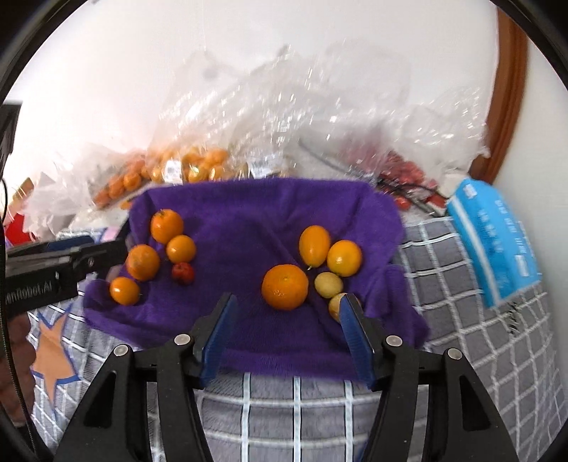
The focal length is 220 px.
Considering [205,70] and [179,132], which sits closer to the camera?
[205,70]

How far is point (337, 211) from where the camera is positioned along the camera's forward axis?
0.249m

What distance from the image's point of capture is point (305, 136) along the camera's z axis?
0.794 ft

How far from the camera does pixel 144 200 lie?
265 millimetres

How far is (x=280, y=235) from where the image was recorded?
0.793 ft

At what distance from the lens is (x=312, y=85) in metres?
0.206

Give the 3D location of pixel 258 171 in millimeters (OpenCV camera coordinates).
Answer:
(-42, -96, 286)

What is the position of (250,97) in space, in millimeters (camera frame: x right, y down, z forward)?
(-56, -208, 264)

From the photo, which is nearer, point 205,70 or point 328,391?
point 328,391

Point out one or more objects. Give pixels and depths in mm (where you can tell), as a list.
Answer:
- blue packet (497,242)
- purple towel (249,213): 265 mm
- grey checked cloth (462,320): 159 mm

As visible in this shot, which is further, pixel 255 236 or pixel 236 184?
pixel 236 184

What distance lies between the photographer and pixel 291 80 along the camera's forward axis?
0.220 m

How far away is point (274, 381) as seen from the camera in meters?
0.154

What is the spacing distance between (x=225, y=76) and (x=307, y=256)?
0.903 feet

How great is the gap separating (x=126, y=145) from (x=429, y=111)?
2.046 feet

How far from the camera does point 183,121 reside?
0.926 feet

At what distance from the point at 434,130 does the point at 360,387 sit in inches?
14.32

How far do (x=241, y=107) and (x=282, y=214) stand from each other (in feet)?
0.585
